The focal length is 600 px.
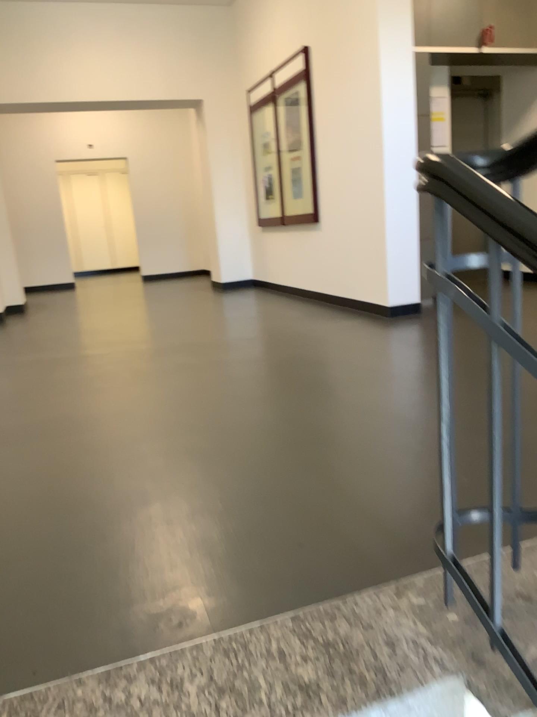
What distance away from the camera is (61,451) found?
2492 millimetres

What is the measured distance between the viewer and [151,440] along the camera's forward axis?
2.56 meters

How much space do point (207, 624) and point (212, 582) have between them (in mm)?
156

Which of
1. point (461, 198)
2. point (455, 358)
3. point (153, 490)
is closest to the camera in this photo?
point (461, 198)

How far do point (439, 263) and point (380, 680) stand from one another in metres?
0.79

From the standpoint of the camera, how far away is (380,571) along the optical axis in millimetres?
1481

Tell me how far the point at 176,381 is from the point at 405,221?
235 cm

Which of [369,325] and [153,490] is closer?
[153,490]

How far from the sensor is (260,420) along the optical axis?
271cm

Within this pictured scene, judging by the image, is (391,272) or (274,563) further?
(391,272)

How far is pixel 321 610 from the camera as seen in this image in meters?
1.34

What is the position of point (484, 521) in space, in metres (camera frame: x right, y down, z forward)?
(0.44, 0.35, 1.24)

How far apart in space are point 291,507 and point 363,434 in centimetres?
67

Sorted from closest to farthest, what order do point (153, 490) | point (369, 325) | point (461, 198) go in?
point (461, 198) → point (153, 490) → point (369, 325)

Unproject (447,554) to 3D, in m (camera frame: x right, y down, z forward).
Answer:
(0.36, 0.41, 1.22)

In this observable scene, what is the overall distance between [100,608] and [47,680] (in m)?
0.22

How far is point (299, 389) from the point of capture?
123 inches

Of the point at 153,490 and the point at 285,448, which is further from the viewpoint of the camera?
the point at 285,448

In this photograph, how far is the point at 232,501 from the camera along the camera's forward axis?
1.91 metres

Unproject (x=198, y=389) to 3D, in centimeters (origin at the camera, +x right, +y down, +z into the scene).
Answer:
(-37, 21, 327)

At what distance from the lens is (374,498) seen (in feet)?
6.07

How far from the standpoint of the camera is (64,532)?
5.85 ft

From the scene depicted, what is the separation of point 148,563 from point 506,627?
876 millimetres
